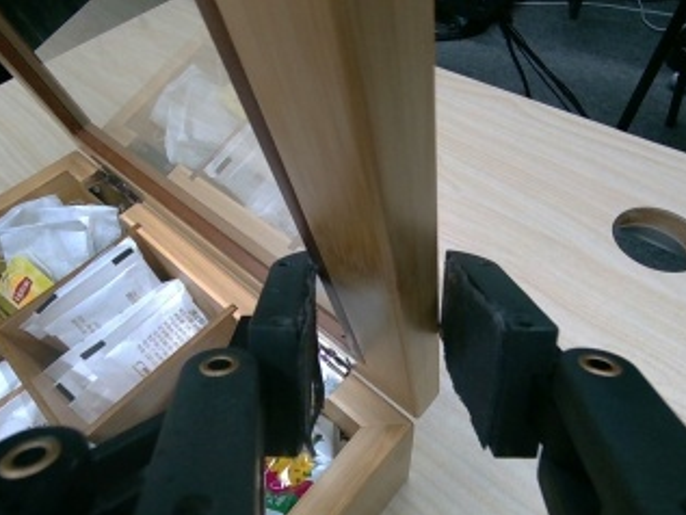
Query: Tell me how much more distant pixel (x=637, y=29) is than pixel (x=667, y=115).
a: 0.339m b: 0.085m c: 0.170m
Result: a
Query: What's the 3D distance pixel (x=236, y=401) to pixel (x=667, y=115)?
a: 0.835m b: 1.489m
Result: b
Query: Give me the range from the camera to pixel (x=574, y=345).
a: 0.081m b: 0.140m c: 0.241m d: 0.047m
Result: c
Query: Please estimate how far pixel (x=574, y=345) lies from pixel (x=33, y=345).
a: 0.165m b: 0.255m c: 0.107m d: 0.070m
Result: b
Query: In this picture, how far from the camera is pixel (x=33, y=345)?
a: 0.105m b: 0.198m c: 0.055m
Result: b
